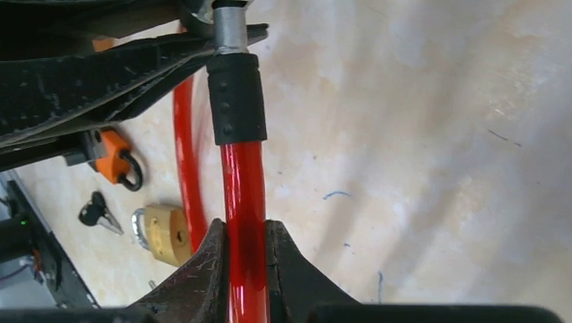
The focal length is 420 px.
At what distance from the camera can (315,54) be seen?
0.697 feet

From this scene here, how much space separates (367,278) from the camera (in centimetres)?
22.0

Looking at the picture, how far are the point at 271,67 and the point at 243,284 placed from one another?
161mm

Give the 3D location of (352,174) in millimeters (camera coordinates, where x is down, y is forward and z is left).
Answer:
(7, 212, -33)

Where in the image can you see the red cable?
(243, 195)

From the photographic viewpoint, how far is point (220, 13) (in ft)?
0.39

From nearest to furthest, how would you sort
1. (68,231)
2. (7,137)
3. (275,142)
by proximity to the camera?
(7,137) < (275,142) < (68,231)

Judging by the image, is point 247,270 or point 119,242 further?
point 119,242

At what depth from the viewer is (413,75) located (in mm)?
181

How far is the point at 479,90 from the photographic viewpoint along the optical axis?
6.49 inches

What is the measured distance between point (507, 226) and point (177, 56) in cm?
14.3

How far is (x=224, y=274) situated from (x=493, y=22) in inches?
5.27

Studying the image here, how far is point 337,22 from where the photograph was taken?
0.657 feet

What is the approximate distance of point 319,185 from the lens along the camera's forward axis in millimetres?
229

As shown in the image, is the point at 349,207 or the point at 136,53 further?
the point at 349,207

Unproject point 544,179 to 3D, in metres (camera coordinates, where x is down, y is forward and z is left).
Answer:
(0.007, 0.156, -0.094)

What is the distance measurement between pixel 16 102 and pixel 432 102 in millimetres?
151

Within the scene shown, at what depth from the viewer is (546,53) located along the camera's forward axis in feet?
0.49
